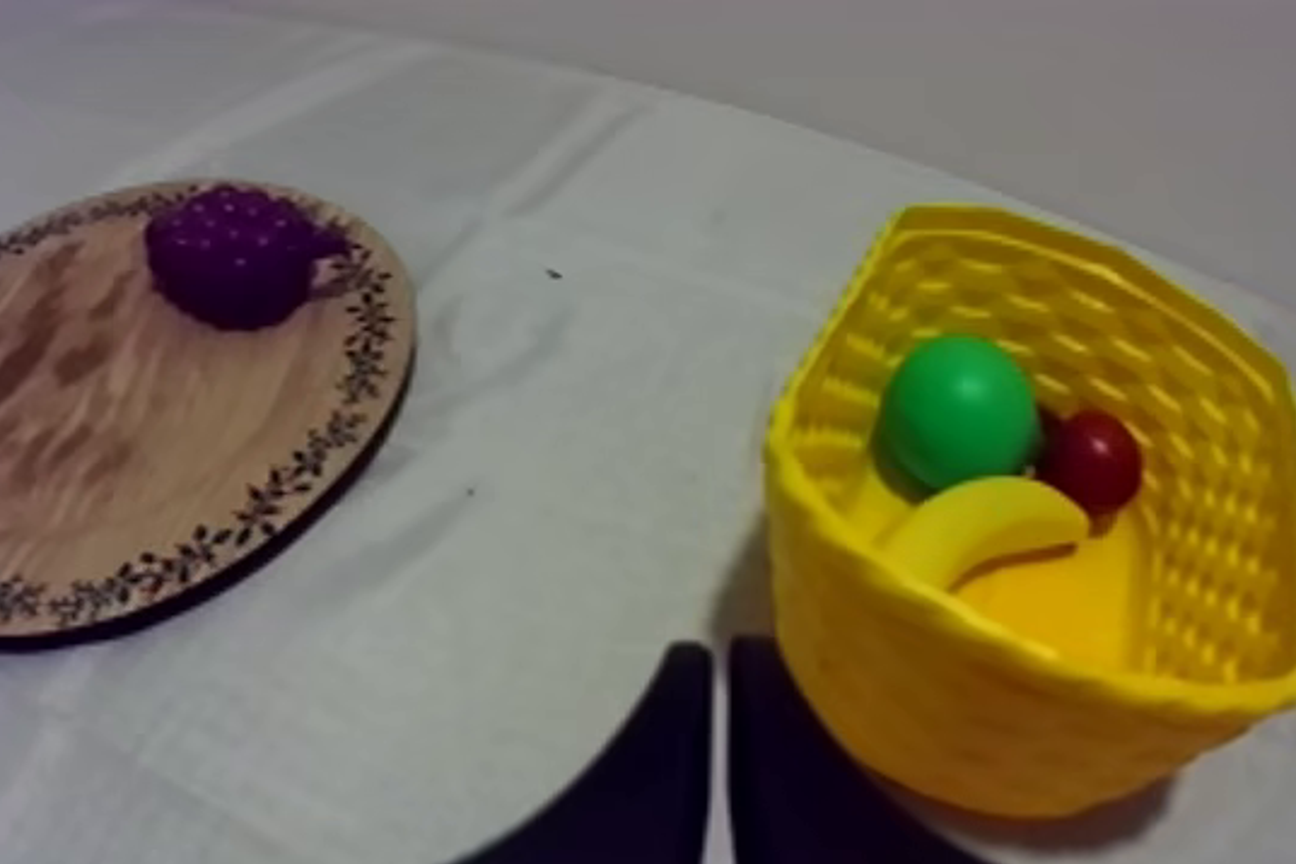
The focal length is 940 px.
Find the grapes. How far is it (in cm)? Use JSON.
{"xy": [230, 252], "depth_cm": 35.9}
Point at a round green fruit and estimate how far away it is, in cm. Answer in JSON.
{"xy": [959, 411], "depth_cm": 35.9}
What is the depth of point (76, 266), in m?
0.39
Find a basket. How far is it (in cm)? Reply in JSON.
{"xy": [985, 679], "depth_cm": 22.2}
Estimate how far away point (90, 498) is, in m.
0.30
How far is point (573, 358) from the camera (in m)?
0.41
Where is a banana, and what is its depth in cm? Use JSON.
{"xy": [985, 529], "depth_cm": 34.4}
